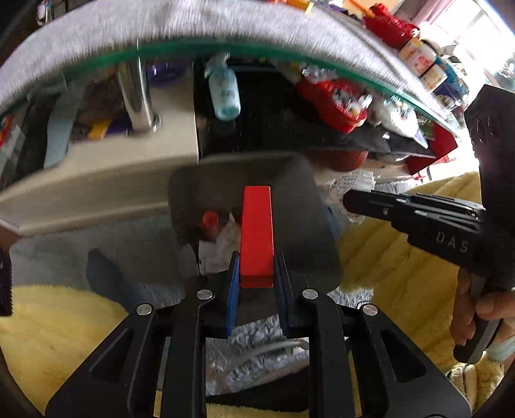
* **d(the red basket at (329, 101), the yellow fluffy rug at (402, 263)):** 30.2 cm
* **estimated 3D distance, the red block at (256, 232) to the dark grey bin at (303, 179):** 16.0 cm
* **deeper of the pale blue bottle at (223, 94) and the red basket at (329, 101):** the red basket
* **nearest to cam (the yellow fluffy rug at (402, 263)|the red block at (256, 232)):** the red block
